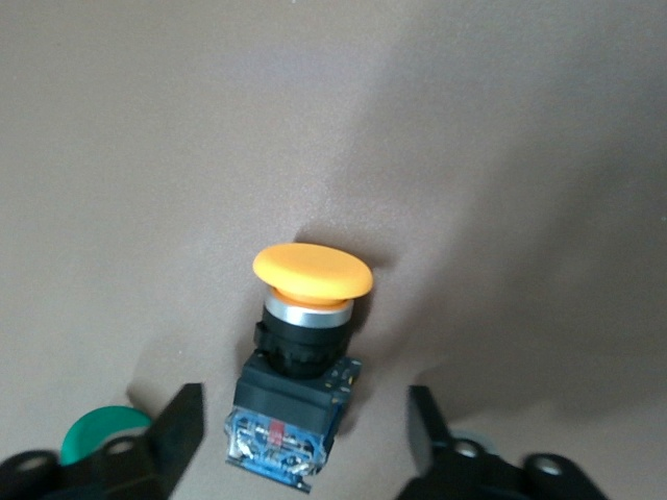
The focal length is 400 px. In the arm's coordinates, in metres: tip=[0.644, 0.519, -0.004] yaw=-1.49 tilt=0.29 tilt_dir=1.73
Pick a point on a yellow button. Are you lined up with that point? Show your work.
Yellow button: at (316, 275)
Where the gripper would land: (309, 398)
Error right in the image ≈ 0.018 m
Error up in the image ≈ 0.060 m
Image right, in the arm's axes = (cos(yaw), sin(yaw)) = (cos(-1.49), sin(-1.49)) = (0.081, -0.997)
Image up, in the arm's axes = (-sin(yaw), cos(yaw)) = (0.997, 0.081)
Move = error right × image right + error up × image up = 0.018 × (0.081, -0.997) + 0.060 × (0.997, 0.081) = (0.061, -0.013) m
New position = tip + move = (0.644, 0.519) + (0.061, -0.013) = (0.705, 0.506) m
Distance to move = √(0.061² + (-0.013)²) = 0.062 m
Lined up (within 0.02 m)? 0.062 ≥ 0.02, so no
